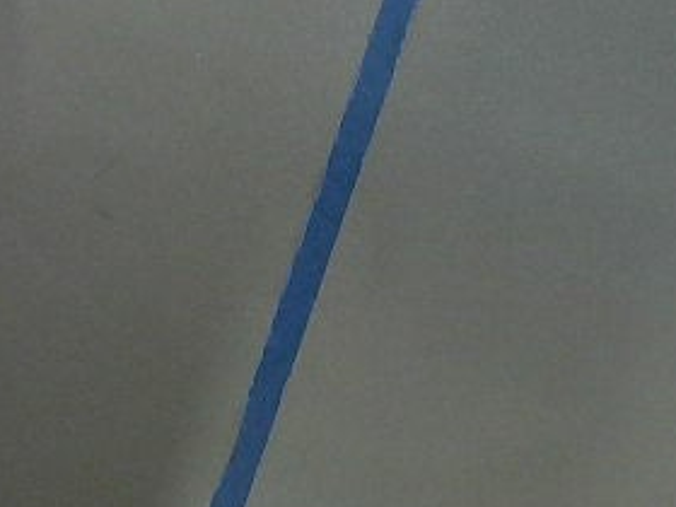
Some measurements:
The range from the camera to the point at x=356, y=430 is 33.0 centimetres.
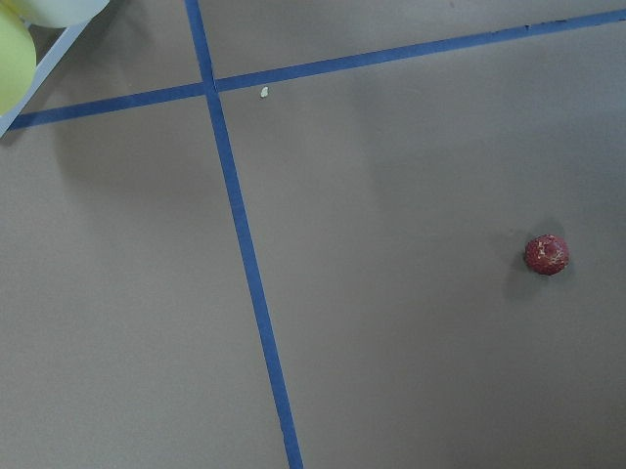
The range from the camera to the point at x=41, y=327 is 31.8 centimetres.
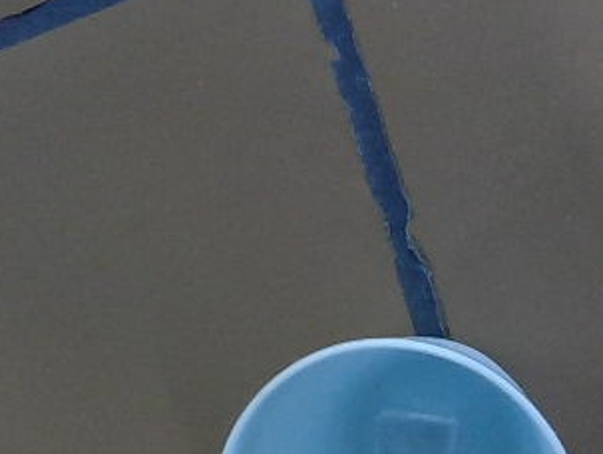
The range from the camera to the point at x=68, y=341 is 29.6 centimetres.
